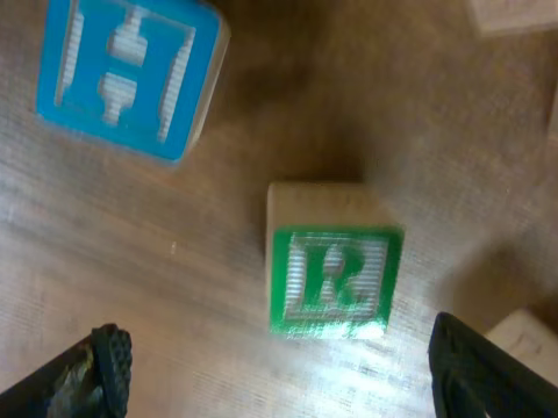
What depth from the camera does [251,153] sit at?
4.31 inches

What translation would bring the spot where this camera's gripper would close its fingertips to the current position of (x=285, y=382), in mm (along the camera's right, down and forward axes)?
(6, 32, 46)

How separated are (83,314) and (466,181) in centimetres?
13.2

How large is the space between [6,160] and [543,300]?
0.180 m

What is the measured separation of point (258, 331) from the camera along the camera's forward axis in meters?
0.132

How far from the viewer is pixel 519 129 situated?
111mm

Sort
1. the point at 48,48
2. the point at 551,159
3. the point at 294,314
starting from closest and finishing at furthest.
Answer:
the point at 48,48
the point at 294,314
the point at 551,159

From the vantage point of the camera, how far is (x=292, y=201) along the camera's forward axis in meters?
0.101

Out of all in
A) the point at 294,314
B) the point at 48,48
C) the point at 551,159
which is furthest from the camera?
the point at 551,159

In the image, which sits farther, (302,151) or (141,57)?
(302,151)

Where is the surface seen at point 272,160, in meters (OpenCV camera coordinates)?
(-0.002, -0.014, 0.110)

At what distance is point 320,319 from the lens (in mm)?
94

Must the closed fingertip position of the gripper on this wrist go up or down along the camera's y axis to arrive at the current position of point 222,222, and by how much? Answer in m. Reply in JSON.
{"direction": "up", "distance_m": 0.030}

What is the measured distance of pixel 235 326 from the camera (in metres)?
0.131

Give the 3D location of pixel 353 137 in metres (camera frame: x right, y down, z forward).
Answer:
(0.021, -0.021, 0.109)

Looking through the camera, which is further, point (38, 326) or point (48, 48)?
point (38, 326)

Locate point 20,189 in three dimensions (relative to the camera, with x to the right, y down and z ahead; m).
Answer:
(-0.077, -0.006, 0.109)

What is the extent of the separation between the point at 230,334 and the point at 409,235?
0.229 ft

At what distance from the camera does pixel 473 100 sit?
108mm

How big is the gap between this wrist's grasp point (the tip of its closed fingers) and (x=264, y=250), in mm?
33

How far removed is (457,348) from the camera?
0.082 m

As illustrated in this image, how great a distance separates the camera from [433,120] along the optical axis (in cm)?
10.9

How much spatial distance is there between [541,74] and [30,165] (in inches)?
5.78

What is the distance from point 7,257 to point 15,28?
6.9 centimetres

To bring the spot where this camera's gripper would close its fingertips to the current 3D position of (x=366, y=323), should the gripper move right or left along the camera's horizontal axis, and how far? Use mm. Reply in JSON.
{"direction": "right", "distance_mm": 26}

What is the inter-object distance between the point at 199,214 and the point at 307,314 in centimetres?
4.5

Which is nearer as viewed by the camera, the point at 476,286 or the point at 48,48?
the point at 48,48
